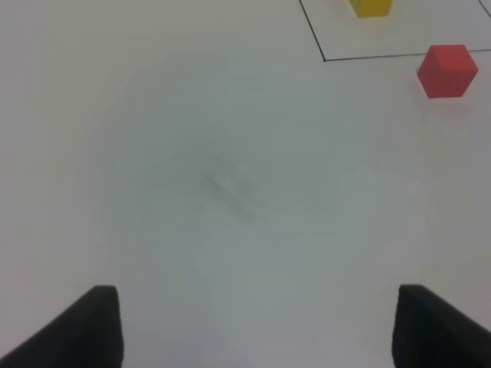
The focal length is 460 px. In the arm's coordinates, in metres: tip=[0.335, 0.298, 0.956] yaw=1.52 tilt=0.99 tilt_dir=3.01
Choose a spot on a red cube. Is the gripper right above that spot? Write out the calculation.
Red cube: at (447, 70)
Going straight down, the gripper lands: below the image
Offset right in the image: about 0.203 m
Offset up in the image: about 0.285 m
Image right, in the arm's axes = (cos(yaw), sin(yaw)) = (cos(1.52), sin(1.52)) = (0.051, 0.999)
Image up, in the arm's axes = (-sin(yaw), cos(yaw)) = (-0.999, 0.051)
Move = offset right * image right + offset up * image up = 0.203 * (0.051, 0.999) + 0.285 * (-0.999, 0.051) = (-0.274, 0.217) m
Goal = tip + move = (0.335, 0.298) + (-0.274, 0.217) = (0.061, 0.515) m
Distance to move = sqrt((-0.274)^2 + 0.217^2) = 0.350 m
Lined up (within 0.02 m)? 0.350 >= 0.02, so no
